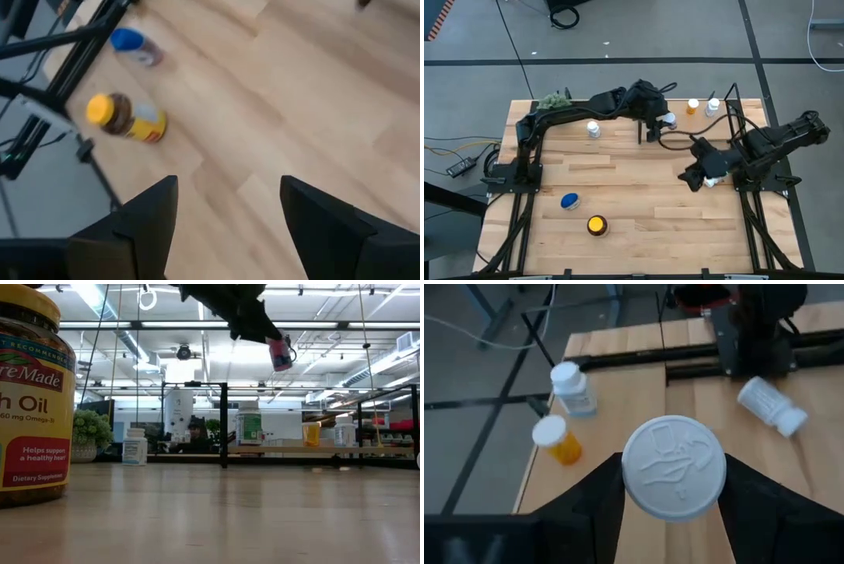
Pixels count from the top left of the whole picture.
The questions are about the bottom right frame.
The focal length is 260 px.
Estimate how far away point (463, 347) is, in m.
2.344
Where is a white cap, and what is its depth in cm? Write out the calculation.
Location: (673, 477)
Edges: (674, 415), (674, 521)
Size in the image = 521 - 415 = 106 px
Actual size ≈ 3.8 cm
Distance from the camera = focal length * actual size / size in the image = 260 * 3.8 / 106 = 9.3 cm
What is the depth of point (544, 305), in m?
2.554
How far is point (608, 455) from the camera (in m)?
0.369
